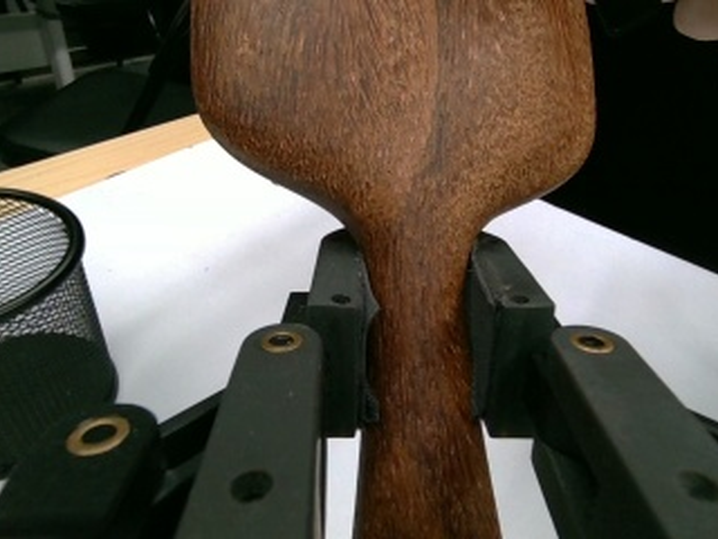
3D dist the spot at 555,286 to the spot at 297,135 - 342 millimeters.
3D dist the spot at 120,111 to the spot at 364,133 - 1037 millimeters.
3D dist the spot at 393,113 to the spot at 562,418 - 54 millimeters.
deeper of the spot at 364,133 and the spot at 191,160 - The spot at 191,160.
